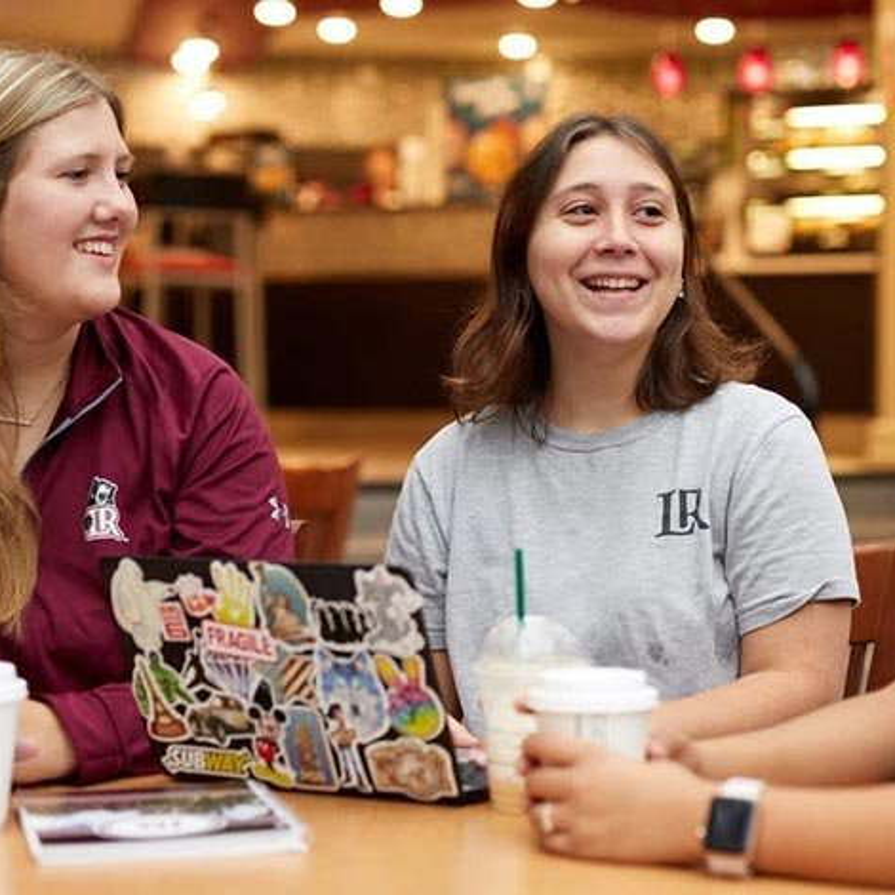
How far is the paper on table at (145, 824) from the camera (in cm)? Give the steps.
Opposite edges: (22, 834), (300, 821)
Physical span ~ 20.8 cm
Span in pixels = sqrt((300 - 22)**2 + (834 - 821)**2) = 278 px
Focal length ~ 1930 px
Distance = focal length * physical span / span in pixels = 1930 * 20.8 / 278 = 144.4 cm
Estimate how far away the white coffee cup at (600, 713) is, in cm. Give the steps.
Opposite edges: (525, 701), (660, 701)
Physical span ~ 9.7 cm
Span in pixels = 660 - 525 = 135 px
Distance = focal length * physical span / span in pixels = 1930 * 9.7 / 135 = 138.7 cm
